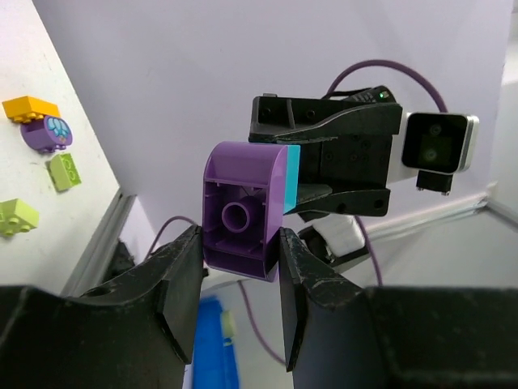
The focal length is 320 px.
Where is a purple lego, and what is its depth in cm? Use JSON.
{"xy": [245, 173], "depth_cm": 13.6}
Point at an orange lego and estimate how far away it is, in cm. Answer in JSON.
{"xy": [26, 109], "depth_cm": 38.1}
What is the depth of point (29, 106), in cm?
38.2
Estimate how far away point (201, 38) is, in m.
0.633
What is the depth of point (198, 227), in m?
0.139
